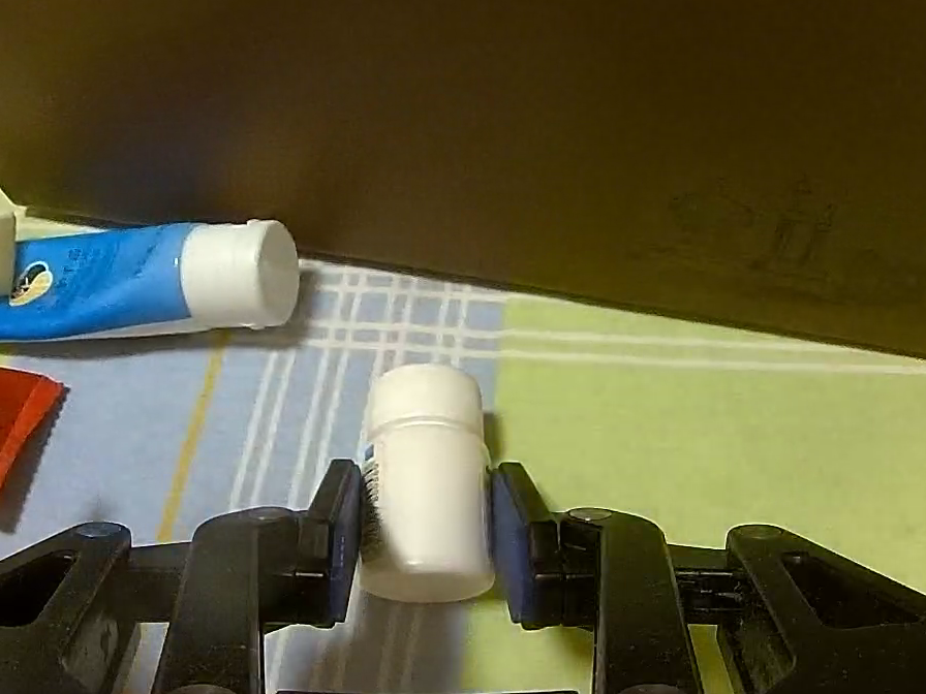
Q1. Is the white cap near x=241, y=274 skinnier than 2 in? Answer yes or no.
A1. yes

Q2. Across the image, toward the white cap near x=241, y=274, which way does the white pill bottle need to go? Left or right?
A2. left

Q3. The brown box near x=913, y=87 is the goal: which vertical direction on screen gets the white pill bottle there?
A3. up

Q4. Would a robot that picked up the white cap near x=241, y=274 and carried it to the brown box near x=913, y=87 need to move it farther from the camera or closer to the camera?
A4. closer

